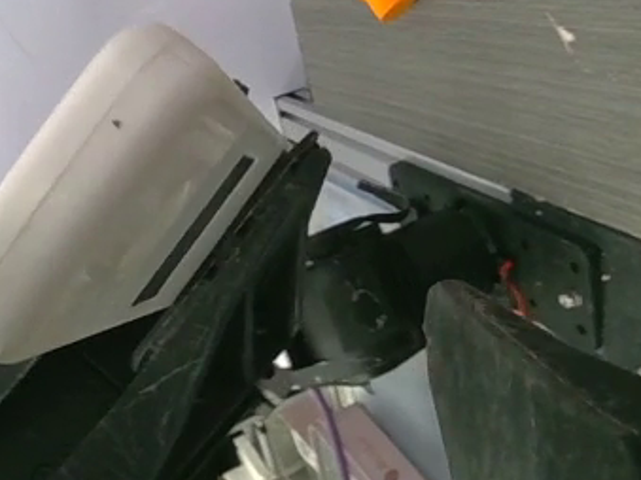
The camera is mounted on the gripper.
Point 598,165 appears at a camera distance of 16.7 inches.
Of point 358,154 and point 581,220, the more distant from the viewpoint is point 358,154.
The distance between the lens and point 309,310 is 18.6 inches.
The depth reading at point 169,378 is 8.0 inches.
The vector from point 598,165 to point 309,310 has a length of 6.7 inches.
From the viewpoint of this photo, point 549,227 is 18.7 inches away.
